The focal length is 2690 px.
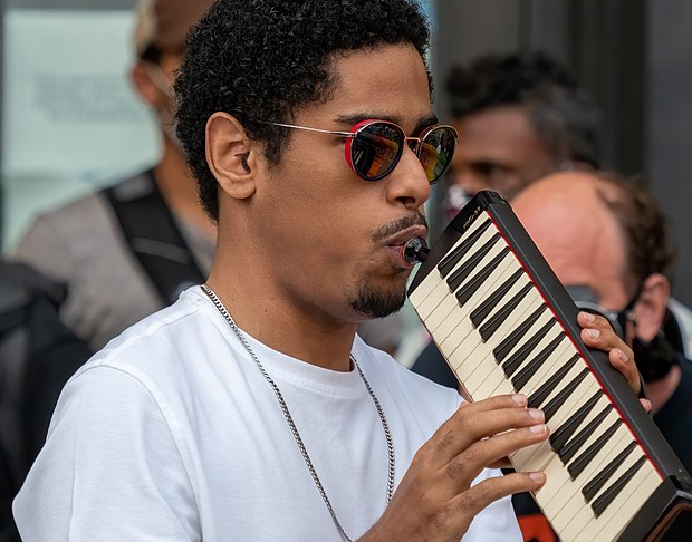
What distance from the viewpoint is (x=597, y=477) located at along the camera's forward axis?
10.7 feet

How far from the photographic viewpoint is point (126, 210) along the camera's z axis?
705 cm

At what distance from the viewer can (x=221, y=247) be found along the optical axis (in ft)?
12.9

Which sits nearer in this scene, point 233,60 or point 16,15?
point 233,60

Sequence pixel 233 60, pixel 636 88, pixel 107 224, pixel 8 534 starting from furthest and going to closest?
1. pixel 636 88
2. pixel 107 224
3. pixel 8 534
4. pixel 233 60

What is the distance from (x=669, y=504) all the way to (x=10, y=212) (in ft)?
22.6

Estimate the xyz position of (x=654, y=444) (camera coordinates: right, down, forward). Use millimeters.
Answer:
(366, 206, 3196)

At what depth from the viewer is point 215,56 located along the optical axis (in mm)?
3903

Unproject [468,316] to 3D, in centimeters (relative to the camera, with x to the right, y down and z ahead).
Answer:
(16, 6, 354)

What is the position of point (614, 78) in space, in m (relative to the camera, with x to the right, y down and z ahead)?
(0.97, -0.70, 9.74)

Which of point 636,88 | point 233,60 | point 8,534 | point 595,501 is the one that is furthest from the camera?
point 636,88

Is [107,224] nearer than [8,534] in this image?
No

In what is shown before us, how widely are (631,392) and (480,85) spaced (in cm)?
496

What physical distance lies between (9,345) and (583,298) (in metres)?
1.29

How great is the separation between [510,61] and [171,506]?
5.06 metres

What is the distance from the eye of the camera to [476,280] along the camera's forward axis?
139 inches

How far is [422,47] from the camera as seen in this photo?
395 cm

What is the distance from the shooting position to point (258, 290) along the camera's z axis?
3851mm

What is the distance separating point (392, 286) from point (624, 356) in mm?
412

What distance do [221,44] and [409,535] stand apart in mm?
920

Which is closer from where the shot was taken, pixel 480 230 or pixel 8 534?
pixel 480 230

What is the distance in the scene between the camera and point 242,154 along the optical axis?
384cm

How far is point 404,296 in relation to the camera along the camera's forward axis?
12.3 feet
